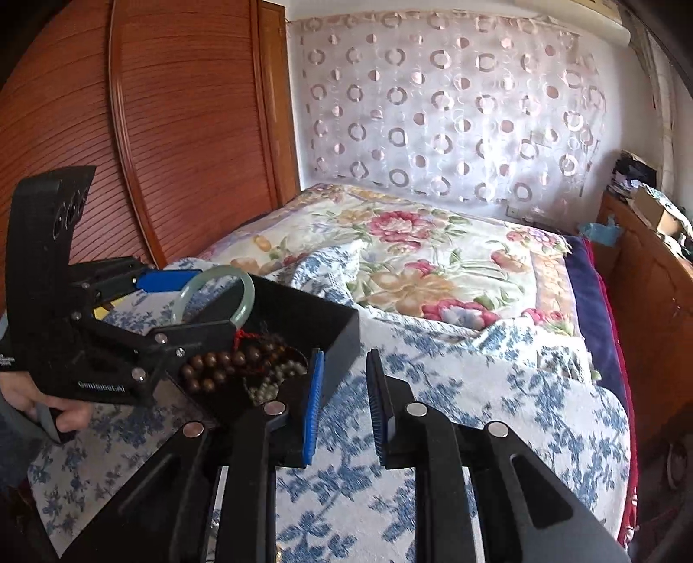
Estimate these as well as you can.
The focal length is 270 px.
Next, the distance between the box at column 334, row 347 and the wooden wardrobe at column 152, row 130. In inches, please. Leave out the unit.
38.7
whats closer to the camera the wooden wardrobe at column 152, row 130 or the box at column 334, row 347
box
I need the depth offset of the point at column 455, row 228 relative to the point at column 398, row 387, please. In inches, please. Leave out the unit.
37.4
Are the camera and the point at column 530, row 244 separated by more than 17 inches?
Yes
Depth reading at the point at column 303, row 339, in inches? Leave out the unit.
9.5
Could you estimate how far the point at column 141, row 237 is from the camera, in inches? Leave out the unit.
29.2
